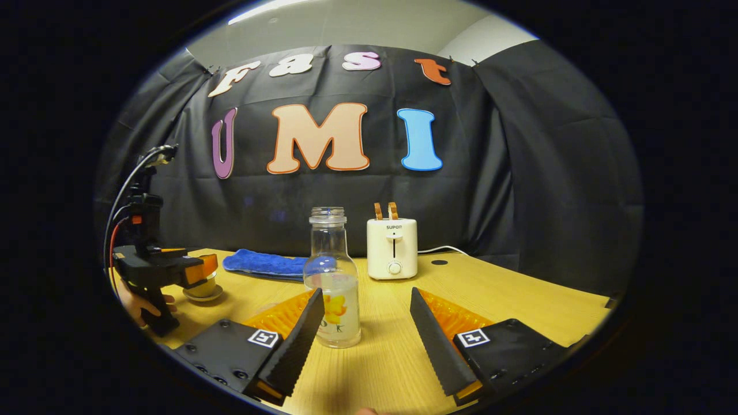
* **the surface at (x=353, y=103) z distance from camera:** 679 mm.
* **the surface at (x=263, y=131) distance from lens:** 639 mm.
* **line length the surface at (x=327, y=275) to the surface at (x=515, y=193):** 897 mm.
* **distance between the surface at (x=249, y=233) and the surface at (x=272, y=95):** 757 mm.
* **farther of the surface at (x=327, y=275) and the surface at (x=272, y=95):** The surface at (x=272, y=95).
